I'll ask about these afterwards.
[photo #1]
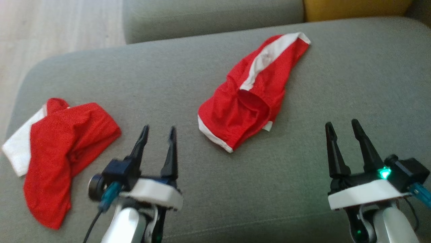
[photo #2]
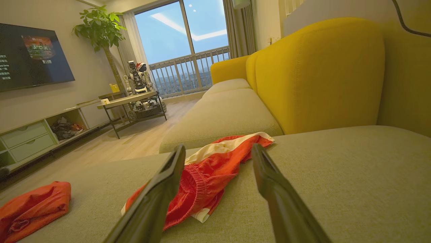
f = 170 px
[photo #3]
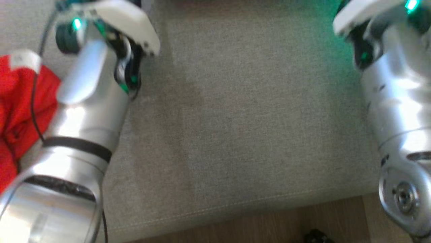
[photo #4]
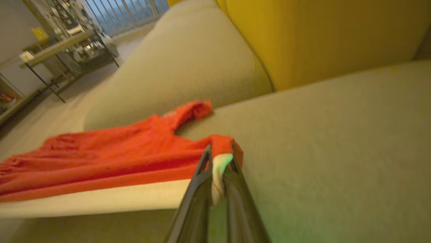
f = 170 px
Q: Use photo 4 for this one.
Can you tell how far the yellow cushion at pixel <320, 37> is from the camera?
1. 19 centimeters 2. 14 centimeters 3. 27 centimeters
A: 3.
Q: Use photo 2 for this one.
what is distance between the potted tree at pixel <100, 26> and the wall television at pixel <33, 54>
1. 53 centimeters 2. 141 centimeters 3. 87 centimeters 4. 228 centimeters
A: 3.
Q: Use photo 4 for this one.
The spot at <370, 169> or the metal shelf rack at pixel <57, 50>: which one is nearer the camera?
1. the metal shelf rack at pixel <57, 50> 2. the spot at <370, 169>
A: 2.
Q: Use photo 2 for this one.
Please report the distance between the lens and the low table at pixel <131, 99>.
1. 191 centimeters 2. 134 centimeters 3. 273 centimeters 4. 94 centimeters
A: 1.
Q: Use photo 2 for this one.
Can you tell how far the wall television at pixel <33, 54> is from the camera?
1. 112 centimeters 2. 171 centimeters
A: 2.
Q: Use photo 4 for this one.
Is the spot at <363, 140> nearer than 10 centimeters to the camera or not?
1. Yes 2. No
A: 2.
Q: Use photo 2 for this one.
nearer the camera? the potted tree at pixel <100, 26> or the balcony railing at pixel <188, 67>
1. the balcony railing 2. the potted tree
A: 2.
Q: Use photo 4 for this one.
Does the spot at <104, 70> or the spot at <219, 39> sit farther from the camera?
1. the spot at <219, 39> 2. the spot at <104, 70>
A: 2.
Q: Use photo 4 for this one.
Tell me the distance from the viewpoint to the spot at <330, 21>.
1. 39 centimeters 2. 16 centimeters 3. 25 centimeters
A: 3.
